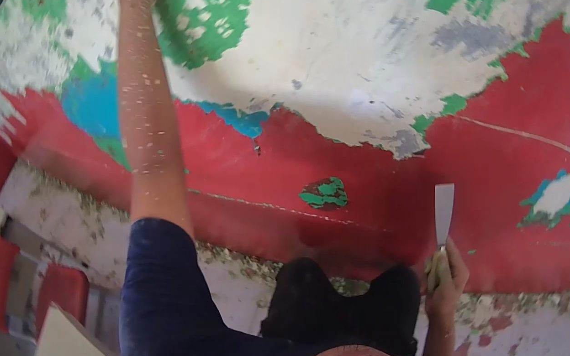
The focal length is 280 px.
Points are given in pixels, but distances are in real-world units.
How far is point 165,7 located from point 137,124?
0.532 ft

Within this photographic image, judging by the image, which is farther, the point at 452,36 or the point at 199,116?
the point at 199,116

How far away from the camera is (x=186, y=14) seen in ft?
0.980

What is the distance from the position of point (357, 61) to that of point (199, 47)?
0.694 feet

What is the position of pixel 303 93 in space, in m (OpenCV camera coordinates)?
(0.024, -0.112, 0.363)

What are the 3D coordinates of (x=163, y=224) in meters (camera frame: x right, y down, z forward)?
(-0.128, 0.051, 0.275)

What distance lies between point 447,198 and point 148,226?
0.411 meters

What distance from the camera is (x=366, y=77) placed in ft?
1.020

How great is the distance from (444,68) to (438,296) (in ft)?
1.087

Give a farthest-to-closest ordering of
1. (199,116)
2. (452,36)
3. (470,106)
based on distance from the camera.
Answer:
1. (199,116)
2. (470,106)
3. (452,36)

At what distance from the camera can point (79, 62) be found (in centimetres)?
44.5

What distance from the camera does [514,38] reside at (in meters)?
0.189

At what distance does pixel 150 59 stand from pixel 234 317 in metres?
1.108

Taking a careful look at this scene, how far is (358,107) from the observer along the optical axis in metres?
0.355

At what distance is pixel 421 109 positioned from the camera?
1.043 ft

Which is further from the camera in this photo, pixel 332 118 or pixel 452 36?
pixel 332 118

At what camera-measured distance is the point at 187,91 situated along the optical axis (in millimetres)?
434

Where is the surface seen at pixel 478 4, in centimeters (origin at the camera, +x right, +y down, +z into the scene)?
(18.7, -16.3, 18.2)

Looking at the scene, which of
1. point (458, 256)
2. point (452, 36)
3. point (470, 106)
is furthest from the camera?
point (458, 256)

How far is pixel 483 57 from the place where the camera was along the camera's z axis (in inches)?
8.94

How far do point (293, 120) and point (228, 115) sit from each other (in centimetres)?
11.5

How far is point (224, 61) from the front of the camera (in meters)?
0.355

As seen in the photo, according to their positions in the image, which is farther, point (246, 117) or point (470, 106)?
point (246, 117)
